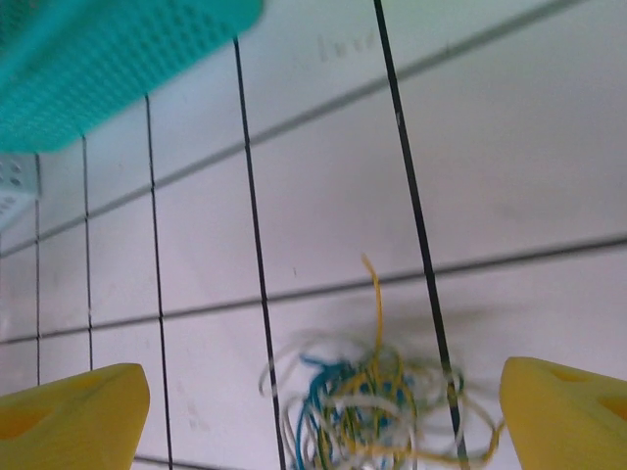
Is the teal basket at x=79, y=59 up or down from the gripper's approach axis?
up

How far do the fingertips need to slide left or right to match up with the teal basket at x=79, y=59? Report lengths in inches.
5.6 in left

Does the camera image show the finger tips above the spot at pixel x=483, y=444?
yes

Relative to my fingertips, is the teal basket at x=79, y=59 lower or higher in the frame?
higher

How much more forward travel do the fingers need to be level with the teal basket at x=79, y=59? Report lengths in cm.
roughly 18.5 cm

